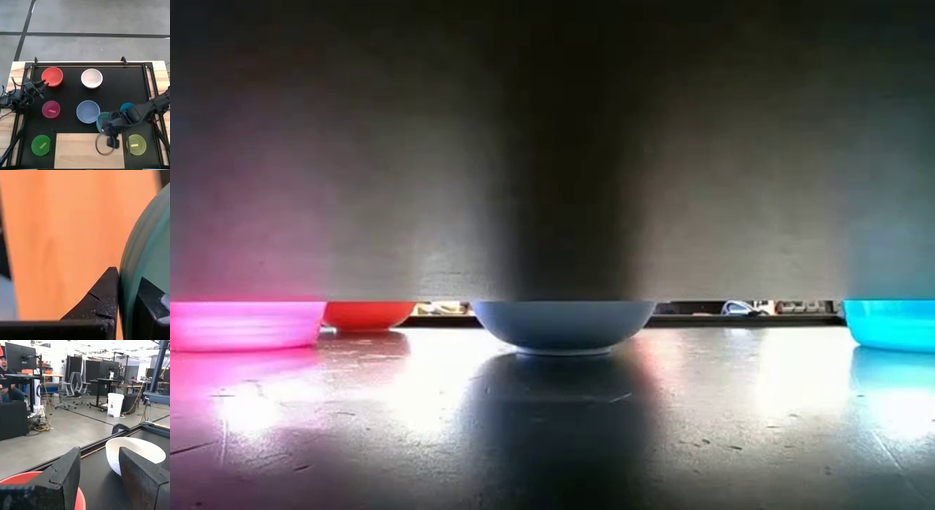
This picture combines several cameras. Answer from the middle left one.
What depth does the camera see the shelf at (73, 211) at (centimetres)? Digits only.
23.7
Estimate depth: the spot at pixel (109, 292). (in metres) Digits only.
0.076
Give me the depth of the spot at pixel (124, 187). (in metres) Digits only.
0.214
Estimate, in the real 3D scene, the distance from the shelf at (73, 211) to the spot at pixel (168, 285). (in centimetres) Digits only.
14.9
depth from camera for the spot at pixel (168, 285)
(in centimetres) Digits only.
11.9
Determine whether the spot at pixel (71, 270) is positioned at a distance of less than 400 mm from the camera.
yes
